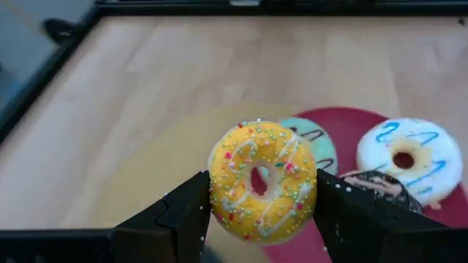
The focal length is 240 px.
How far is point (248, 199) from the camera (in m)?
0.094
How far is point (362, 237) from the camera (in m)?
0.066
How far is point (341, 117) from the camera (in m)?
0.265
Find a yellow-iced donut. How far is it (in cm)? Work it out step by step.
Position in the image: (264, 218)
Opposite edges: (262, 121), (262, 243)
Size in pixels = 243 − 121 = 122 px
Actual size ≈ 4.9 cm
Distance = focal length × actual size ÷ size in pixels = 240 × 4.9 ÷ 122 = 9.6 cm
